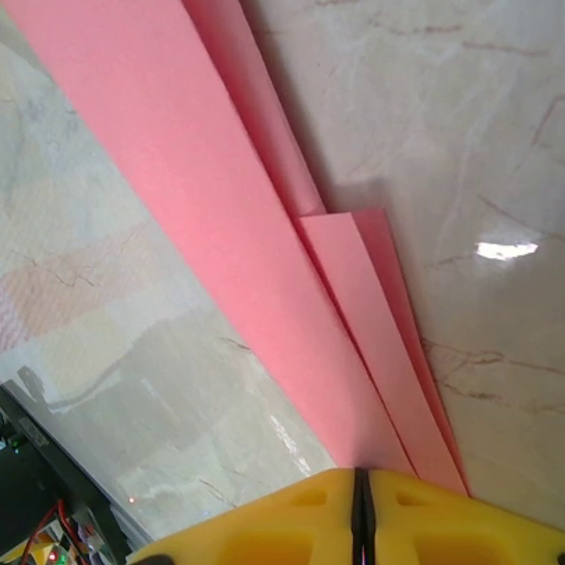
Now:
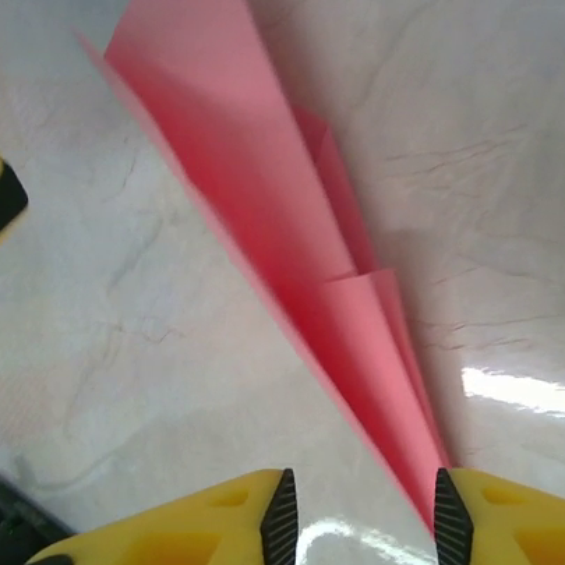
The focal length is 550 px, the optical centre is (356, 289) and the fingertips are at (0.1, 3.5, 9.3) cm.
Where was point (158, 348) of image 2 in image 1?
[73, 293]
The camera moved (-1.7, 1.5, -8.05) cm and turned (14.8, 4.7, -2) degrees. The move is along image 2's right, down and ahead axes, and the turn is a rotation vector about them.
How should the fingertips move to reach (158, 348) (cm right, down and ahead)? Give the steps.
Match in image 1: (73, 293)
Lens distortion: small
Corrected for the turn = (73, 293) rotated by (-14.8, -4.7, 2) degrees = (-1, 431)
Disparity in x = -1 - 158 = -159 px
Pixels from centre = -1 - 356 = -357 px
Depth = (focal length * move right - pixels from centre * move ahead) / disparity = (550 * (-1.7) - (-357) * (-8.05)) / (-159) = (-935 - 2873.85) / (-159) = -3808.85 / (-159) = 24.0 cm
Right of the camera = (x - centre x) * depth / focal length = (158 - 356) * 24.0 / 550 = -8.6 cm
Down from the camera = (y - centre y) * depth / focal length = (348 - 289) * 24.0 / 550 = 2.6 cm
From the fingertips = (right, down, depth) - fingertips = (-8.6, 2.6, 24.0) - (0.1, 3.5, 9.3) = (-8.7, -0.9, 14.7) cm
Would closing now pinch that exact spot? no
